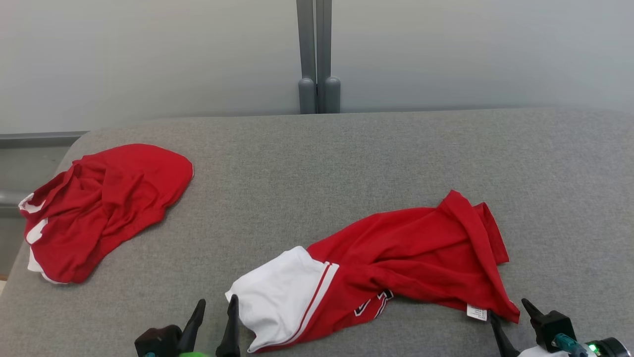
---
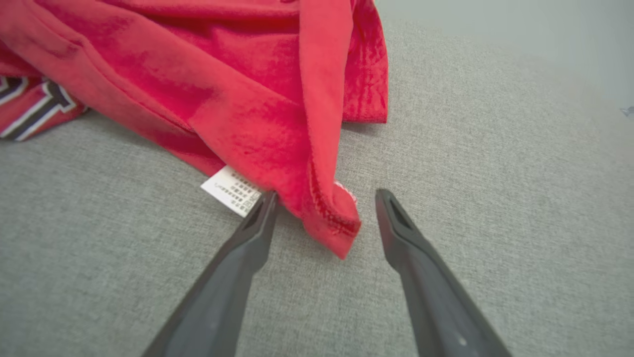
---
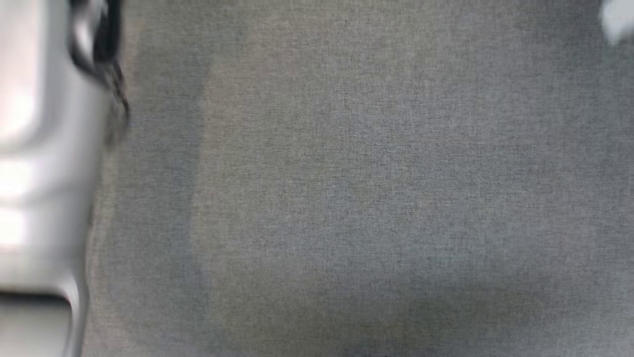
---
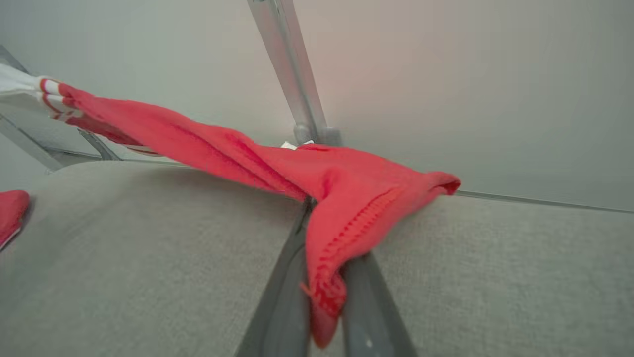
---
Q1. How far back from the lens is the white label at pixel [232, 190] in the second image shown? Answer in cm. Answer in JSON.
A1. {"result_cm": 10.6}

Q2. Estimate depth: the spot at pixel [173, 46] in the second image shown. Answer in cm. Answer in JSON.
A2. {"result_cm": 11.0}

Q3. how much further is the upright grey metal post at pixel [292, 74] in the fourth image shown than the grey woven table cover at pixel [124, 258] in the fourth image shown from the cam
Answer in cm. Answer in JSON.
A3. {"result_cm": 23.2}

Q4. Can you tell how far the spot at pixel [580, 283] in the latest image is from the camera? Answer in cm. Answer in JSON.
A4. {"result_cm": 13.3}

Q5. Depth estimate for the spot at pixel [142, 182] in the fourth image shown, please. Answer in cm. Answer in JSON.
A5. {"result_cm": 31.3}

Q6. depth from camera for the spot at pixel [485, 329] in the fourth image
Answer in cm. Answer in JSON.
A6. {"result_cm": 12.7}

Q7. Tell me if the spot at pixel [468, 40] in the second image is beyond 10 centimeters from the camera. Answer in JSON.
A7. {"result": true}

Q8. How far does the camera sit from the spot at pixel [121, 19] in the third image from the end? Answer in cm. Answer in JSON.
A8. {"result_cm": 11.2}

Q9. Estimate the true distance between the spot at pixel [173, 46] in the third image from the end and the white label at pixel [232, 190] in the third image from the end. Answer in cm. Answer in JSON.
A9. {"result_cm": 7.1}

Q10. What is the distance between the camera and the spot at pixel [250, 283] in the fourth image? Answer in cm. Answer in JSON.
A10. {"result_cm": 17.5}

